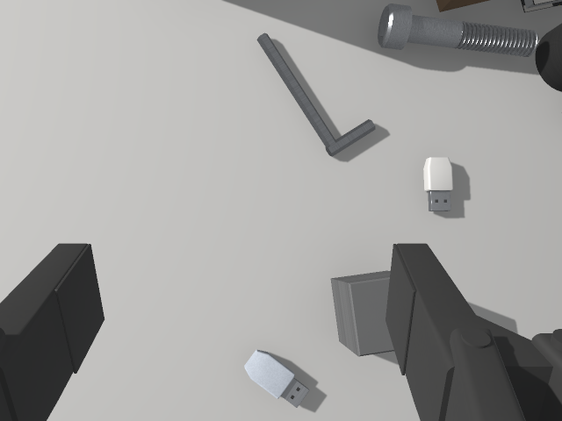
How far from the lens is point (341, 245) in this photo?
29.8 cm

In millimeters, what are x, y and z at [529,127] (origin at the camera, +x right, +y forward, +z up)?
(154, 317, 52)

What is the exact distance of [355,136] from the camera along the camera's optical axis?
0.976ft

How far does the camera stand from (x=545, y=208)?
1.031 ft

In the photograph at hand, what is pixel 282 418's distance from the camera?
0.939 ft

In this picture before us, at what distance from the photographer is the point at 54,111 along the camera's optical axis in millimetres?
285

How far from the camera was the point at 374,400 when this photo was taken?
0.293 meters

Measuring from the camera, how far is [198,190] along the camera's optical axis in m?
0.291

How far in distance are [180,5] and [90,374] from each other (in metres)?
0.218

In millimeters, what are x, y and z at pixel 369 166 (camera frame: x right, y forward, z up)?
(53, 304, 27)

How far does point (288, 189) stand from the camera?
0.974 ft

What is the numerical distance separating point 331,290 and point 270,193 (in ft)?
0.221

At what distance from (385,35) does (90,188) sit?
0.190 meters

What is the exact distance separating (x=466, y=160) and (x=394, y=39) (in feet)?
0.280
